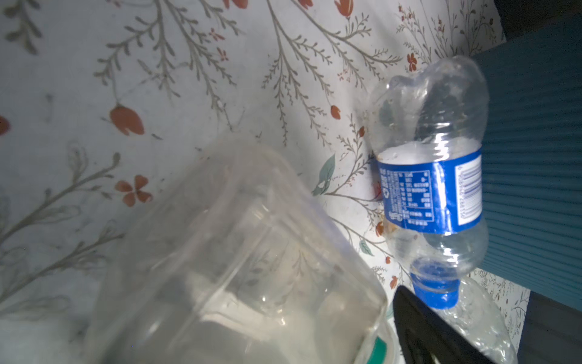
What depth does the camera see the point at x=246, y=124 at? Measure in cm. No need to be exact. -> 11 cm
So is the point at x=256, y=35 further from the camera than 6.9 cm, would you say? (yes/no) -> yes
Depth to the point at x=511, y=105, please. Measure in cm. No need to be exact. -> 13 cm
